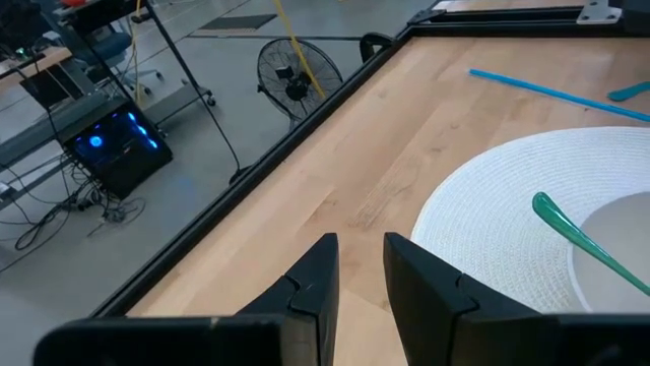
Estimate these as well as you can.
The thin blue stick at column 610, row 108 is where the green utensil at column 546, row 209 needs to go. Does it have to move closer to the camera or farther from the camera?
farther
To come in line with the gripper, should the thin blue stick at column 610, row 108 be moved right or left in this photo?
left
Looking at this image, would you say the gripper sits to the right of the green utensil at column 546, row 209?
no
